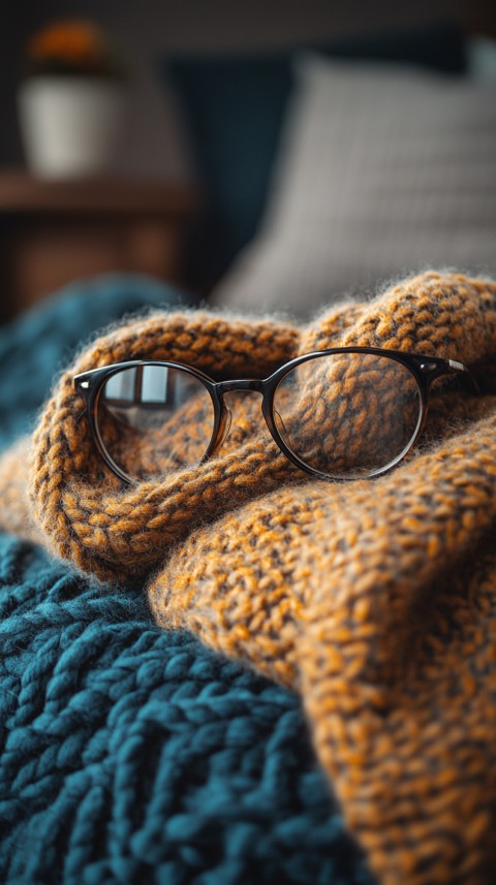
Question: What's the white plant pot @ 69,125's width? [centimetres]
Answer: 12.5 centimetres

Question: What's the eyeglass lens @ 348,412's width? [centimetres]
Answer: 4.8 centimetres

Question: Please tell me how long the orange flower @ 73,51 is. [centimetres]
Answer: 9.8 centimetres

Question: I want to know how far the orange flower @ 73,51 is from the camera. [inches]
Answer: 41.0 inches

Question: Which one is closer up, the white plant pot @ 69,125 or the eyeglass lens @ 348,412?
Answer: the eyeglass lens

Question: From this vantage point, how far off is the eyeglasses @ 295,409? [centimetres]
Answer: 39.4 centimetres

